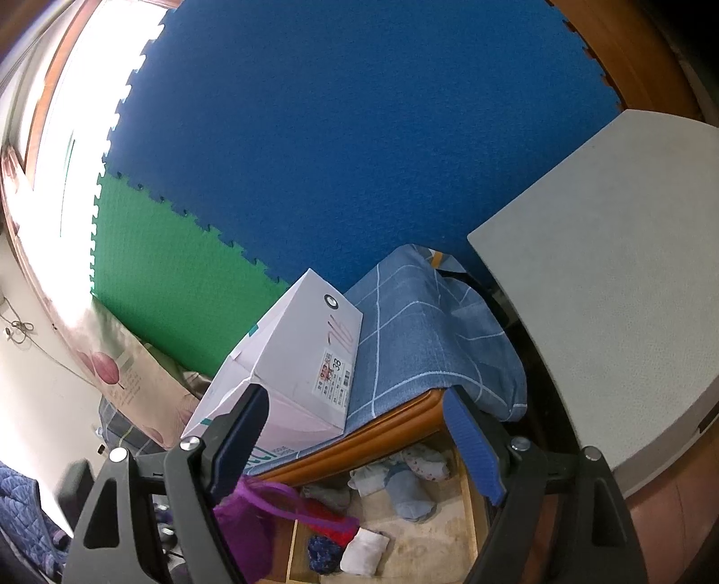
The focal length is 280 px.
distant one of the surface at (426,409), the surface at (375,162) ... the surface at (375,162)
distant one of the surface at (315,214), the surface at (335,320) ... the surface at (315,214)
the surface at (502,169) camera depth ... 44.5 centimeters
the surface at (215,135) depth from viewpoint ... 44.1 centimeters
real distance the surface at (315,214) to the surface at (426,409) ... 46.6 centimeters
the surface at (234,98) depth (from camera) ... 39.0 centimeters
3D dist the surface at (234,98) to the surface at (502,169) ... 55.8 centimeters
